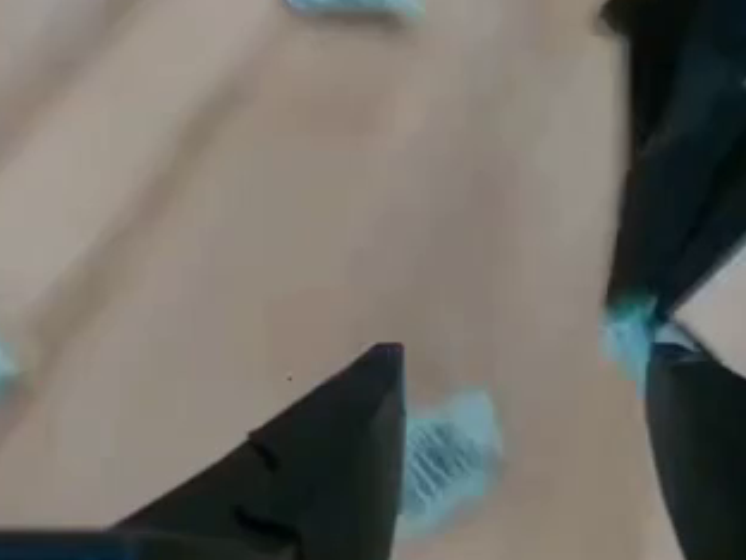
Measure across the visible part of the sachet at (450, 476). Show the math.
True span ~ 3.9 cm
Edge pixels: (446, 522), (458, 393)
Span in pixels = sqrt((458 - 446)**2 + (522 - 393)**2) = 130 px
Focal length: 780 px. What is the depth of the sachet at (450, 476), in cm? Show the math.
Distance = focal length * true span / span in pixels = 780 * 3.9 / 130 = 23.4 cm
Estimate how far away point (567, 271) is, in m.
0.292
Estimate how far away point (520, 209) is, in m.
0.299
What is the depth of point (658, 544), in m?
0.251
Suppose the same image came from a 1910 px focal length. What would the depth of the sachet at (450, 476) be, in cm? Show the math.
Distance = focal length * true span / span in pixels = 1910 * 3.9 / 130 = 57.3 cm
